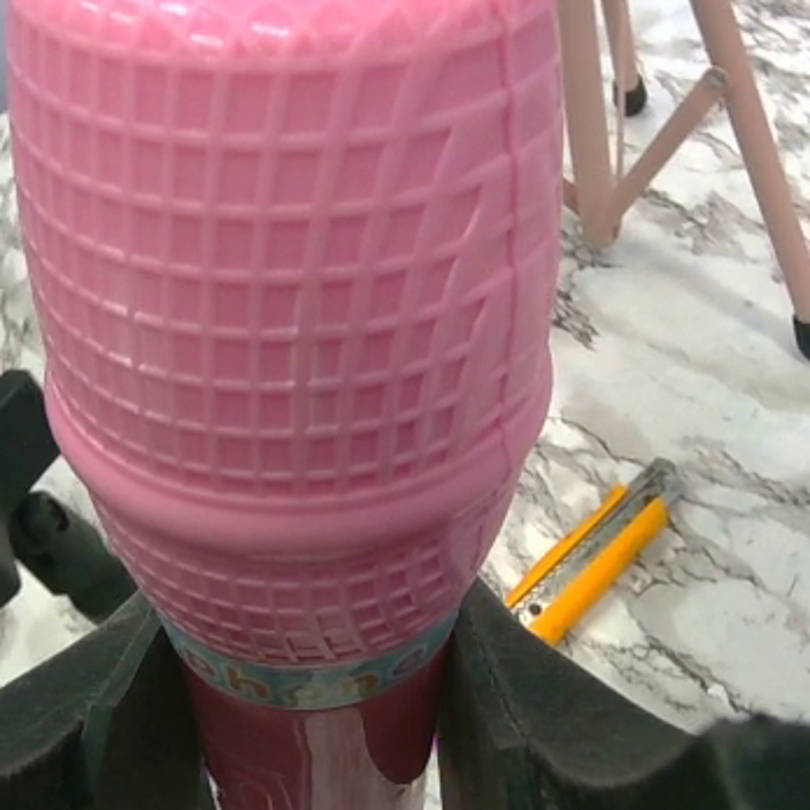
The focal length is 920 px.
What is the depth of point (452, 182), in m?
0.060
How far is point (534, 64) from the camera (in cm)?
6.1
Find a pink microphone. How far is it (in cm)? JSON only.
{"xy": [282, 105], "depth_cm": 5.5}
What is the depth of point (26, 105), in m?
0.063
